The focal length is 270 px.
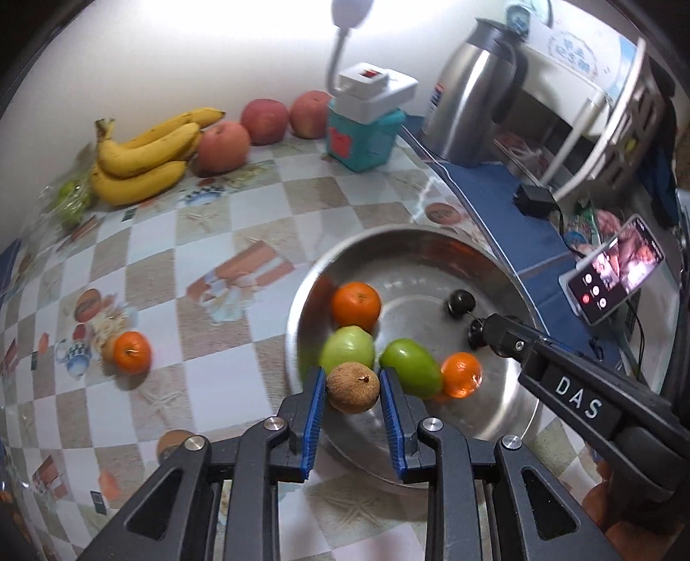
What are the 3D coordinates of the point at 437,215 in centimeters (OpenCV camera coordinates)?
(10.9, -11.0, 30.3)

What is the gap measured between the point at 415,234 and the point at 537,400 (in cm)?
19.7

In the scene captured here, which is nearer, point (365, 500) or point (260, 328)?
point (365, 500)

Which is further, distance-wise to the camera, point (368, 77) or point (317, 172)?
point (317, 172)

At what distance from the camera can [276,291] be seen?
231mm

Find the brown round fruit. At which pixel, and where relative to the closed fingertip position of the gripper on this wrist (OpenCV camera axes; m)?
[352, 387], offset (0.002, 0.003, -0.016)

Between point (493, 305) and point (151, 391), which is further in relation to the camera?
point (493, 305)

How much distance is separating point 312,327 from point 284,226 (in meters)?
0.122

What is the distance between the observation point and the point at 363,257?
237mm

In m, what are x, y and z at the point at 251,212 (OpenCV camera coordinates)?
(-0.108, -0.101, 0.265)

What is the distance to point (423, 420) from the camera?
8.1 centimetres

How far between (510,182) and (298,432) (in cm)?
52.1

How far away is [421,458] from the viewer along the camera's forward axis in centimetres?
6.7

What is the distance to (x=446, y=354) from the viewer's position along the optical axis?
0.228 meters

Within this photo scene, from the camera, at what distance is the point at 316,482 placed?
0.167m

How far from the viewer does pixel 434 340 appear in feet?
0.762

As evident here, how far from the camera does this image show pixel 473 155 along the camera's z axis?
364mm

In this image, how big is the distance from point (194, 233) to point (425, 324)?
25.6 cm

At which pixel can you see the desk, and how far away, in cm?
[207, 216], 25.6 cm
